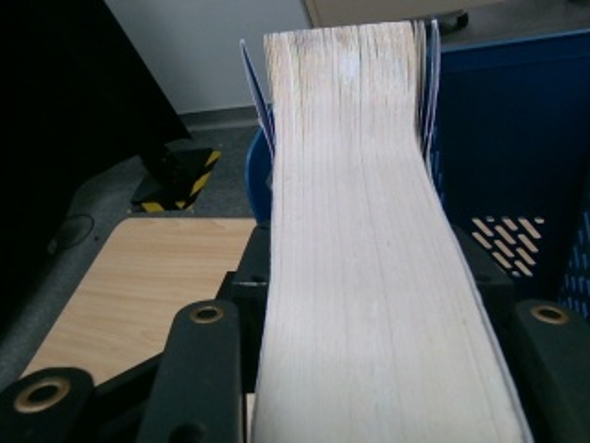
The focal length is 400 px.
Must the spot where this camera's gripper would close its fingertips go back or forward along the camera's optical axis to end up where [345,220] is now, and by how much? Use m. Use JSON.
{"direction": "back", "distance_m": 0.022}

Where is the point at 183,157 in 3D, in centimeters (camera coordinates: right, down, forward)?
(-49.5, -28.4, 181.3)

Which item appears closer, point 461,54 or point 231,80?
point 461,54

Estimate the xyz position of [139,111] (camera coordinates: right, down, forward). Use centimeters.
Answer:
(-58.6, -41.5, 154.1)

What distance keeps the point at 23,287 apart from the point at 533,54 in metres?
1.81

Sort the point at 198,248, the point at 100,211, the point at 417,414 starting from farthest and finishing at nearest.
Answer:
the point at 100,211 → the point at 198,248 → the point at 417,414

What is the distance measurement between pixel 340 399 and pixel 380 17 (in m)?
1.50

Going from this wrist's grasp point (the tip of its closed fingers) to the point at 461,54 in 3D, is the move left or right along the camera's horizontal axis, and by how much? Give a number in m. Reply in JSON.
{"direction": "right", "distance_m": 0.069}

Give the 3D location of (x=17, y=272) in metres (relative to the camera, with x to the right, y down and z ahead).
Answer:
(-1.027, 0.188, 1.530)

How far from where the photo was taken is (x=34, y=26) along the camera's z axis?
53.26 inches

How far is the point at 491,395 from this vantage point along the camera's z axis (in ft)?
0.20

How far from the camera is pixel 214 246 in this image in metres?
0.56

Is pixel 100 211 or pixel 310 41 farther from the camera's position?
pixel 100 211

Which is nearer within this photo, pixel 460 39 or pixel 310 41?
pixel 310 41

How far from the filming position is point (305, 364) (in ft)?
0.22

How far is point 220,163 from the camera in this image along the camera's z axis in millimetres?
1727

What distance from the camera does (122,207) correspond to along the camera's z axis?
1.79 metres

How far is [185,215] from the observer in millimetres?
1602

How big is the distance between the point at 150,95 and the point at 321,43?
156.9 cm

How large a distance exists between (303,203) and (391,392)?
0.151ft

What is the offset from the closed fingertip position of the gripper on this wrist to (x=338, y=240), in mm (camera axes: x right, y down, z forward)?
(-6, -4, -26)

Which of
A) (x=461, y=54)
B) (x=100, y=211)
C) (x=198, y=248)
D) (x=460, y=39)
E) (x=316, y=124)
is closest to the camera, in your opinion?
(x=316, y=124)

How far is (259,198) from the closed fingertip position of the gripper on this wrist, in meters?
0.10

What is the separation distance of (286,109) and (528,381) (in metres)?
0.09

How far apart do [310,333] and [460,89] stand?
18.7 centimetres

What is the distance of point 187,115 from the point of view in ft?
6.25

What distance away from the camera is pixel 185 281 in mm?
544
